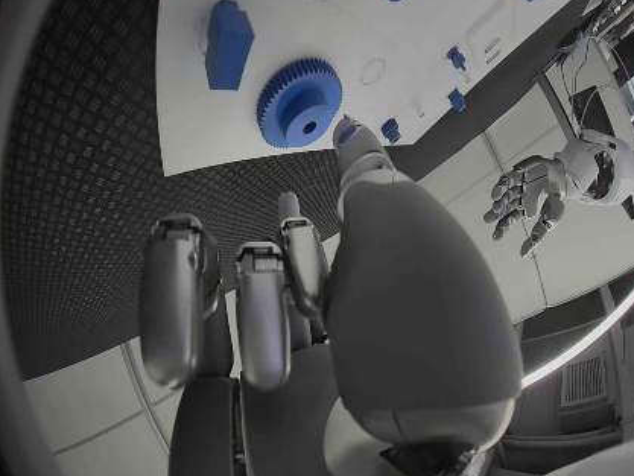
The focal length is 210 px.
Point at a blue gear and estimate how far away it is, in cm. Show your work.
Pixel: (297, 107)
Edges: (264, 138), (332, 70)
Span in the image = √((332 − 264)² + (138 − 70)²) = 96 px
Actual span ≈ 5.7 cm
Distance = focal length × actual span / span in the image = 210 × 5.7 / 96 = 12.5 cm
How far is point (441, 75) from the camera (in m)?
0.206
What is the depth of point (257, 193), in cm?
22.2
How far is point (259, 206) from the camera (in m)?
0.251
